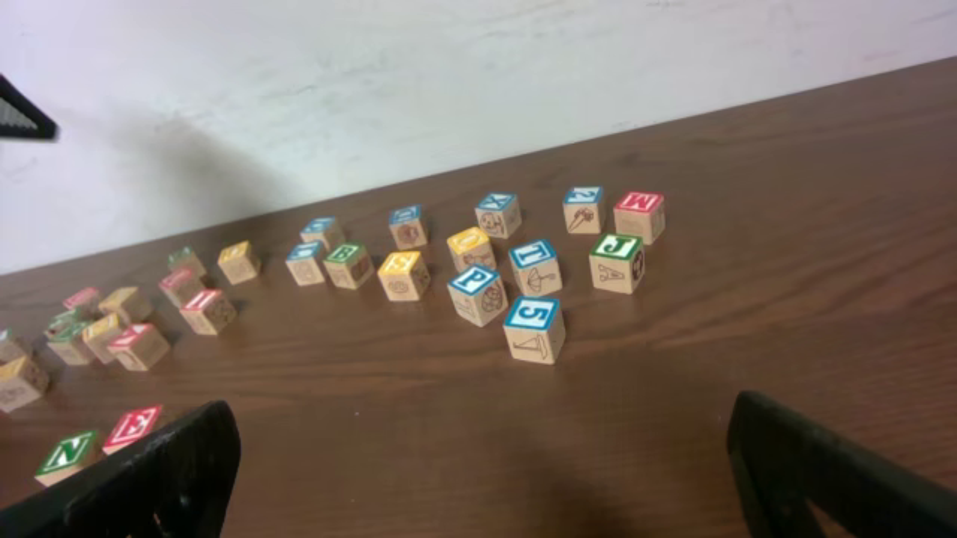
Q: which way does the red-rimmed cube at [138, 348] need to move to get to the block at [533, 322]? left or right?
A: right
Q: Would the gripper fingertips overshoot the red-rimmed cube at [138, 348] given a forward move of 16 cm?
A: no
